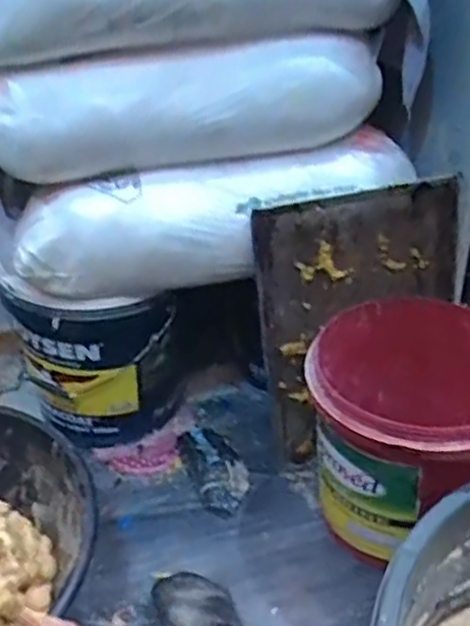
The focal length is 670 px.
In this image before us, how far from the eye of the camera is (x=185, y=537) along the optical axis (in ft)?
3.35

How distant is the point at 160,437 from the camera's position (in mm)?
1174

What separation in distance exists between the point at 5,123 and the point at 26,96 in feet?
0.14

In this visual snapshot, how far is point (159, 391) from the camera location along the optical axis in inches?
46.39

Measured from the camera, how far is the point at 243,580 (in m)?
0.94

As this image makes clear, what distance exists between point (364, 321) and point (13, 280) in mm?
511

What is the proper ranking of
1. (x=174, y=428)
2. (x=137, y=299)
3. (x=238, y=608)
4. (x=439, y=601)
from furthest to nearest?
(x=174, y=428), (x=137, y=299), (x=238, y=608), (x=439, y=601)

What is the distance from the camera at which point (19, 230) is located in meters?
0.95

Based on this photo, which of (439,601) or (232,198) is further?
(232,198)

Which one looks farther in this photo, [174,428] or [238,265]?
[174,428]

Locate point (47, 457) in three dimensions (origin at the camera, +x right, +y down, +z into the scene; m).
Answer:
(-0.288, 0.223, 1.026)

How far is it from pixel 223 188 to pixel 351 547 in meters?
0.55

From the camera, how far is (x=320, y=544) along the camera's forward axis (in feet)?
3.25

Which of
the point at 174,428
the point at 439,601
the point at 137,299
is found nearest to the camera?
the point at 439,601

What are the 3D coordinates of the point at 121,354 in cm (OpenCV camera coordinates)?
(-17.7, 6.5, 105.3)

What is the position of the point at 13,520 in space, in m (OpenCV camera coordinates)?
(-0.336, 0.316, 1.010)

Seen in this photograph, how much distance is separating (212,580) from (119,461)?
0.955 ft

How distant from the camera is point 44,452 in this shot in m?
1.03

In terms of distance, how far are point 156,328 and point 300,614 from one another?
0.47 m

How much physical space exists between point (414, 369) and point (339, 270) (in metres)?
0.19

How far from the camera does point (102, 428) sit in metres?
1.15

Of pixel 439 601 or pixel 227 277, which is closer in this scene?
pixel 439 601

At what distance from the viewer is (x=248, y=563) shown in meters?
0.97
